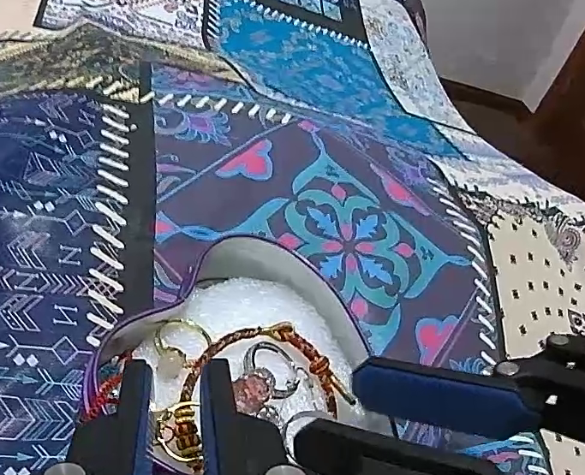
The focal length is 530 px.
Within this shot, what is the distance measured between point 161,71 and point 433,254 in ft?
0.611

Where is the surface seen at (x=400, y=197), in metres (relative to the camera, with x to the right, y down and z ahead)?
(0.062, -0.022, 0.294)

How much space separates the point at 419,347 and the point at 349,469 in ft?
0.429

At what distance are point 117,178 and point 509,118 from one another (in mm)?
2259

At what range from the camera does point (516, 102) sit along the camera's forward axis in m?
2.182

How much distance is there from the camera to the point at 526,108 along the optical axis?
2.164 metres

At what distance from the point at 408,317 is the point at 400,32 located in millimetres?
580

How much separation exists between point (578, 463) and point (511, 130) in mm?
2076

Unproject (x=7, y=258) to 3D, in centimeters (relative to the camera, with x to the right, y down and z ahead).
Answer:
(-10.3, 0.7, 17.2)

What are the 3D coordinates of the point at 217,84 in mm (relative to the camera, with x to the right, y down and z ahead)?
(-44, -93, 308)

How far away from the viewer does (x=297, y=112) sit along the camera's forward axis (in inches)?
12.58

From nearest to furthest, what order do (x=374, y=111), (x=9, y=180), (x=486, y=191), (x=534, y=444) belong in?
(x=9, y=180) < (x=534, y=444) < (x=486, y=191) < (x=374, y=111)

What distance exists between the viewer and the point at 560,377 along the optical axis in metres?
0.137

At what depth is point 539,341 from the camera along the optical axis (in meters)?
0.302

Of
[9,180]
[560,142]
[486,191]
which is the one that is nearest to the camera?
[9,180]

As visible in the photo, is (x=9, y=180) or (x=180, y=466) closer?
(x=180, y=466)

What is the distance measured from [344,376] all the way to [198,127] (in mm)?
146

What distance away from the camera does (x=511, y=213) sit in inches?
13.46

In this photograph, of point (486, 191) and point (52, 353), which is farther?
point (486, 191)

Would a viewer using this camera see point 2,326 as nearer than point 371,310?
Yes

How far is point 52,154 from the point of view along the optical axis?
21.1 cm

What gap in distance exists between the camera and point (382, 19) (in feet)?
2.299

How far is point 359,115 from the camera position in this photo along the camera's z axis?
49.1 centimetres
